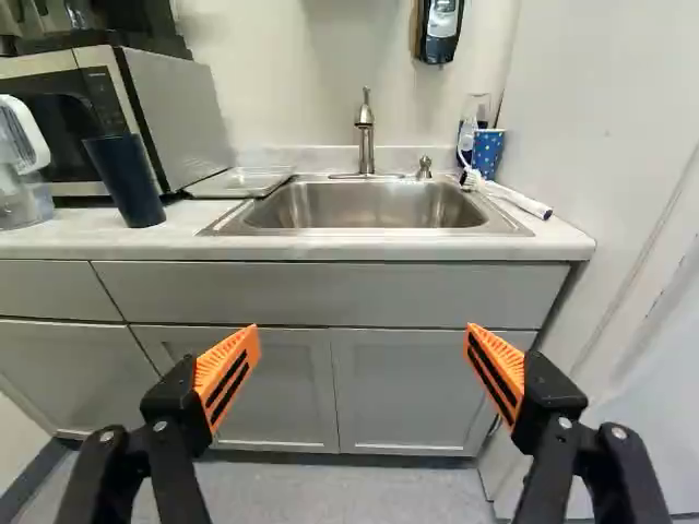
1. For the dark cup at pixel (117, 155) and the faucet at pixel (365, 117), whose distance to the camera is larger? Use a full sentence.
In terms of distance to the camera, between the dark cup at pixel (117, 155) and the faucet at pixel (365, 117) the larger belongs to the faucet.
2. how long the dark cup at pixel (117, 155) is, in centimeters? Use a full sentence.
From one end to the other, the dark cup at pixel (117, 155) is roughly 16.3 centimeters.
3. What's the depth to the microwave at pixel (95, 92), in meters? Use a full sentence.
The camera sees the microwave at pixel (95, 92) at a depth of 0.495 meters.
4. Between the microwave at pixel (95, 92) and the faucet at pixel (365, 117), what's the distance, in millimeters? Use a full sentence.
The segment joining the microwave at pixel (95, 92) and the faucet at pixel (365, 117) has a length of 627 millimeters.
